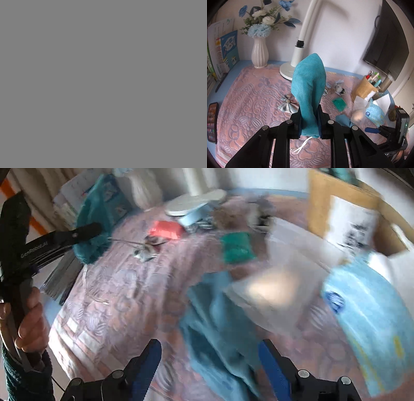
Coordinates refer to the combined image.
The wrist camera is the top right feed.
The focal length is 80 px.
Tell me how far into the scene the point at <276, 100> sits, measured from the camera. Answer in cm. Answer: 23.3
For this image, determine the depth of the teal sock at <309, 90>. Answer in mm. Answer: 89
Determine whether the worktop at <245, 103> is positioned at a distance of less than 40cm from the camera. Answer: Yep.
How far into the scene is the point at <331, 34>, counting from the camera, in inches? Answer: 13.7
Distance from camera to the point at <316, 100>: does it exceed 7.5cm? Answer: Yep.
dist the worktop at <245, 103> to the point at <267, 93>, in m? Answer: 0.083
